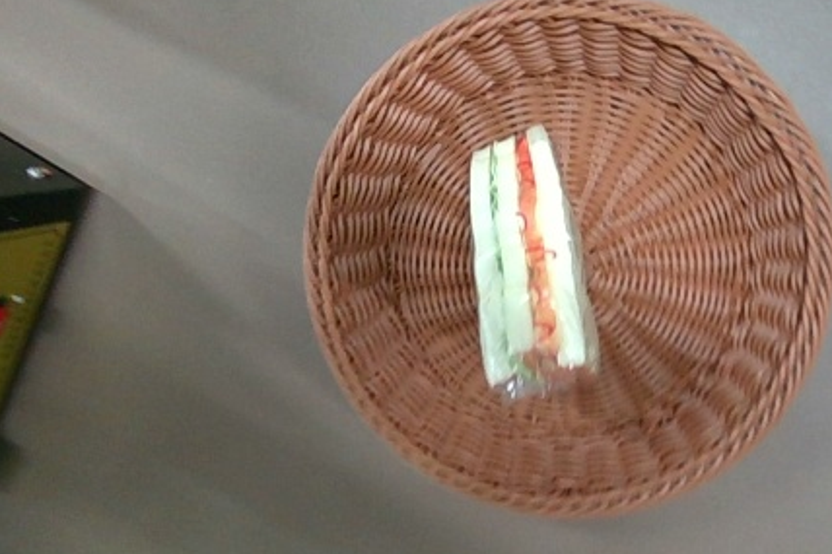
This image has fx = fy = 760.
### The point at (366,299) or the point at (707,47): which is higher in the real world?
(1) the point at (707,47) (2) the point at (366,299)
(1)

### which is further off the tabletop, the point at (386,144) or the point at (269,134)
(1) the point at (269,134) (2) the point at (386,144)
(2)

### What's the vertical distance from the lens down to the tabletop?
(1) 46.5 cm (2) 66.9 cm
(1)

